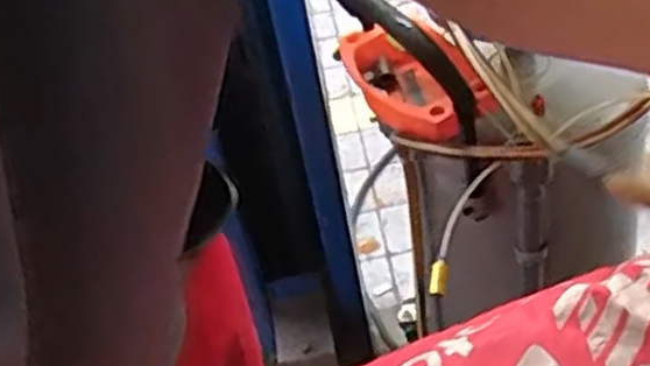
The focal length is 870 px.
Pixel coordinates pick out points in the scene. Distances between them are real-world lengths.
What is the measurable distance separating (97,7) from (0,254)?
0.091 meters

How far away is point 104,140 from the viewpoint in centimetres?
34.8

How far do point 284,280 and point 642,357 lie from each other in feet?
2.989

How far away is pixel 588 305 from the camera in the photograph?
1.980ft

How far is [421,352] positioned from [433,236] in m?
0.611

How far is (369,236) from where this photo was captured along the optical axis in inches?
76.84

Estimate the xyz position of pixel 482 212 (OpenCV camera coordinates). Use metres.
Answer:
(0.217, 0.041, 1.189)

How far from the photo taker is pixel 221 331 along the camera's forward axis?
69.4cm

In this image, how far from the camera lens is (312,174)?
1.272 metres

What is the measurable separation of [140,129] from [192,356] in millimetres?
345

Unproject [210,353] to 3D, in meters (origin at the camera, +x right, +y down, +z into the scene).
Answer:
(-0.087, 0.131, 0.691)

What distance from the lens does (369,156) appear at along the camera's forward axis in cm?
209.0

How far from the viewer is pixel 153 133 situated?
0.369m

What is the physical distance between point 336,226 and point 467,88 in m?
0.390

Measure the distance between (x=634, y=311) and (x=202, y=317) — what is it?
0.312 meters

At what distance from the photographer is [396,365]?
25.06 inches

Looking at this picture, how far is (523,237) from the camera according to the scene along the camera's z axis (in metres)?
1.151

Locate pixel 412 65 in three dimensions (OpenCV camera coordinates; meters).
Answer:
(0.117, -0.156, 1.150)
